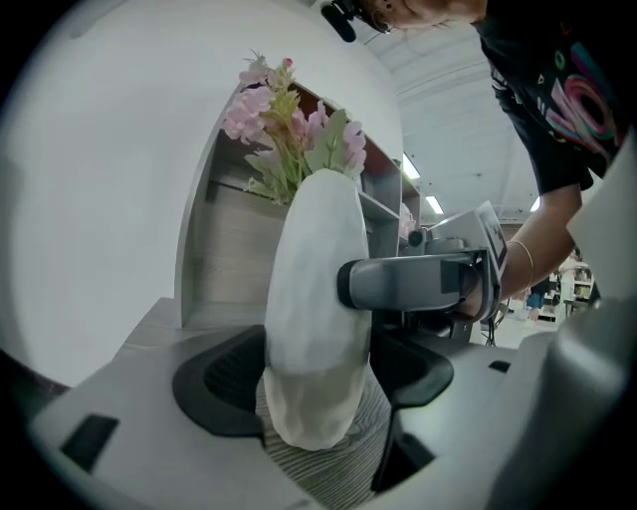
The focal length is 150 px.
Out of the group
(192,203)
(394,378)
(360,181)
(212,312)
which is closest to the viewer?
(394,378)

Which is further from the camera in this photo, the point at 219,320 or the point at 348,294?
the point at 219,320

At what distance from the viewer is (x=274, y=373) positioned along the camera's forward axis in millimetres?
68

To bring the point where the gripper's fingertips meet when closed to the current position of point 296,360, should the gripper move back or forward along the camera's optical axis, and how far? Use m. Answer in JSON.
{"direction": "back", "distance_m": 0.044}

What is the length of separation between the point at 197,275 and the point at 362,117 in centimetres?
106.1

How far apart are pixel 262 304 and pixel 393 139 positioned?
1.326 meters

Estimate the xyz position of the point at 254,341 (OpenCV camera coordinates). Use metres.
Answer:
(-0.033, 0.044, 0.067)

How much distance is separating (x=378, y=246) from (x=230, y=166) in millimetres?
681

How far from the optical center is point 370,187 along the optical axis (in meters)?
0.722

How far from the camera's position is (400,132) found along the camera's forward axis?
989 millimetres

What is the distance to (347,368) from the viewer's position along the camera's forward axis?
2.64 inches

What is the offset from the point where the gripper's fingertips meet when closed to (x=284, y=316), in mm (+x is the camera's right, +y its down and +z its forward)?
(-25, -23, -40)

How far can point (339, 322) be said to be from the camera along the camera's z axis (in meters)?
0.070

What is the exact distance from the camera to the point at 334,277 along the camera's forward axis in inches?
2.84

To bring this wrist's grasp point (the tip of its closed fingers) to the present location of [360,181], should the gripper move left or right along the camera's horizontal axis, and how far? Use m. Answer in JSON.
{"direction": "right", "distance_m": 0.192}

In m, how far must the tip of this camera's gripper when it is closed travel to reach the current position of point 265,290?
0.343

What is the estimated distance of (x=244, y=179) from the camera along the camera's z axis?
0.356m

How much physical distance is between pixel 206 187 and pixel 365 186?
66.0cm

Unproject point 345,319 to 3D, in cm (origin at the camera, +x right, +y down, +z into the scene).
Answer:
(1.4, 3.2, 7.1)

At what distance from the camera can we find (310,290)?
0.232 feet

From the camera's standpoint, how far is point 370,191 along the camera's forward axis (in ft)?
2.358

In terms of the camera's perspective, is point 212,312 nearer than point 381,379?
No

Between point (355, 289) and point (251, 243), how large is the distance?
0.378 metres

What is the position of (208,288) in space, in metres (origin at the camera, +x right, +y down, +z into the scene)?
(-0.272, 0.085, 0.319)

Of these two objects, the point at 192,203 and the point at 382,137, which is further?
the point at 382,137

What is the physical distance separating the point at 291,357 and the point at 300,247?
5.6cm

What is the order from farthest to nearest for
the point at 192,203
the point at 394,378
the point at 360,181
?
1. the point at 360,181
2. the point at 192,203
3. the point at 394,378
